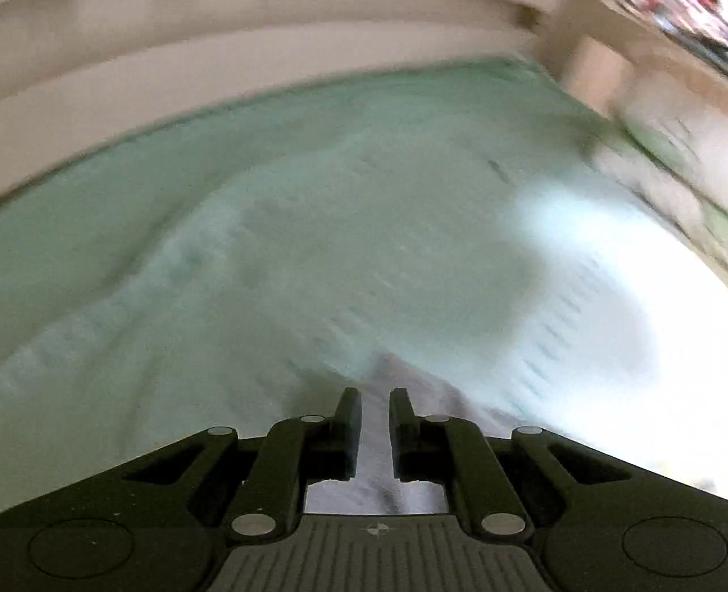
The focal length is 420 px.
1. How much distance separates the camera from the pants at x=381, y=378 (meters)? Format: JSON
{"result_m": 0.279}
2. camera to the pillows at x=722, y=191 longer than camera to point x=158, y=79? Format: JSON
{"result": true}
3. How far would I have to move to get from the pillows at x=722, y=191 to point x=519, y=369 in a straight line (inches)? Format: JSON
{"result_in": 20.5}
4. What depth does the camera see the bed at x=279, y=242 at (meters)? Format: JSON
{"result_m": 0.341}
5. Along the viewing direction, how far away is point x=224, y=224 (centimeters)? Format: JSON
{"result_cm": 33.8}
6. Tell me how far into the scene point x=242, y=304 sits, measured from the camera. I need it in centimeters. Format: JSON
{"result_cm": 29.6}
